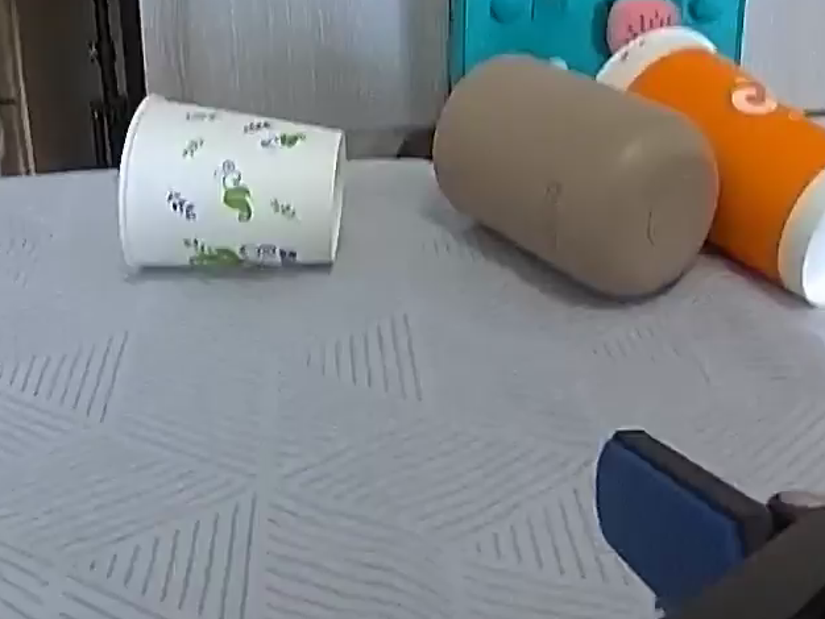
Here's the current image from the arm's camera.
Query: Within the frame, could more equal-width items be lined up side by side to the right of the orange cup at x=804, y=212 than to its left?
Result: No.
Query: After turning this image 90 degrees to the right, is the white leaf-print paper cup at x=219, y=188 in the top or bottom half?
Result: Top.
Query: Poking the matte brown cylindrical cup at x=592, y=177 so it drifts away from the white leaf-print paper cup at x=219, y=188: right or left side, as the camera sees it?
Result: Left.
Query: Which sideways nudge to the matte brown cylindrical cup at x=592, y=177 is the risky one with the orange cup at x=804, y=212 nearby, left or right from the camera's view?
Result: Right.
